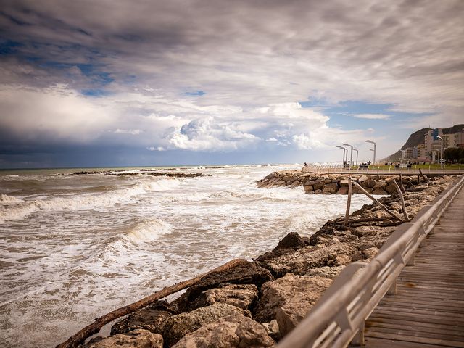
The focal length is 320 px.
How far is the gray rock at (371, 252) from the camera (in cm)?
715.2
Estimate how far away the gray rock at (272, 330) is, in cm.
443.0
